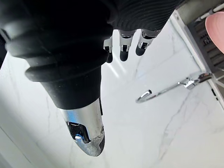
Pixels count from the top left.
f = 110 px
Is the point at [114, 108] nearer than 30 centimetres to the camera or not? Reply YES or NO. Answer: NO.
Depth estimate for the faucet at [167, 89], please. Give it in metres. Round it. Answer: 0.62 metres.
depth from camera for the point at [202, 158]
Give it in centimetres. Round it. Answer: 66 centimetres.
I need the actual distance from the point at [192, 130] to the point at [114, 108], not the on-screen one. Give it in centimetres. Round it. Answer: 49 centimetres.
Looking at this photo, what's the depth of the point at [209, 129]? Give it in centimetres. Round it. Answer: 60 centimetres.
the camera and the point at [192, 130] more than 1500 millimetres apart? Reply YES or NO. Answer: NO.
